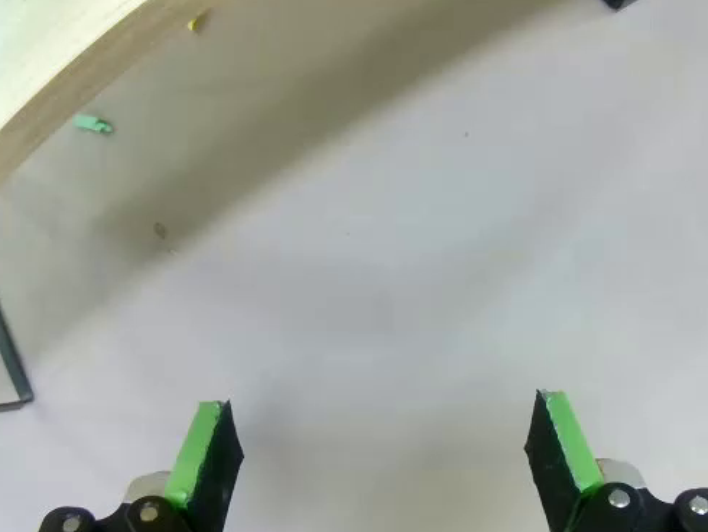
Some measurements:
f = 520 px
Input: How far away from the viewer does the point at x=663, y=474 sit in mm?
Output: In this image, the depth of the point at x=663, y=474 is roughly 208 millimeters.
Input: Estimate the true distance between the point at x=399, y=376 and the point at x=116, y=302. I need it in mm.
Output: Measured point to point, the point at x=399, y=376 and the point at x=116, y=302 are 158 millimeters apart.
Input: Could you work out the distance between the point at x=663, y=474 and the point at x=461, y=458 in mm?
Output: The distance separating the point at x=663, y=474 and the point at x=461, y=458 is roughly 103 millimeters.
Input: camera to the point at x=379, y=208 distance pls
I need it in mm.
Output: The distance from the camera to the point at x=379, y=208 is 245 millimeters.
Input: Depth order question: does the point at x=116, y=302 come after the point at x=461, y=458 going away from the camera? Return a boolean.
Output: True
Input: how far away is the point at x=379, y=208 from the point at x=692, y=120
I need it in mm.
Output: A straight line from the point at x=692, y=120 to the point at x=379, y=208 would be 172 millimeters long.
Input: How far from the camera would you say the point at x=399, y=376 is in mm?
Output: The camera sees the point at x=399, y=376 at a depth of 234 millimeters.
